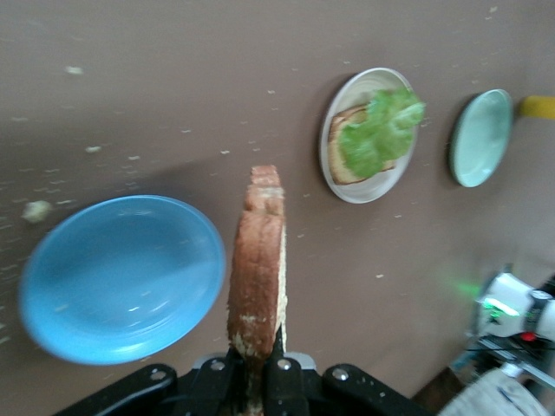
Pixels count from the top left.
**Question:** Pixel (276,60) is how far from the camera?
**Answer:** 15.6 inches or so.

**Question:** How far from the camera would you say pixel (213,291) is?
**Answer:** The camera is 16.7 inches from pixel (213,291).

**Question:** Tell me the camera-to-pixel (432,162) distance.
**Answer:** That's 25.4 inches.

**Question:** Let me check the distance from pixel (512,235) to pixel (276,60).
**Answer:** The distance is about 38.8 inches.

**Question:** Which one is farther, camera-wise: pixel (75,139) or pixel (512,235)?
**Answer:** Pixel (512,235), I'd say.

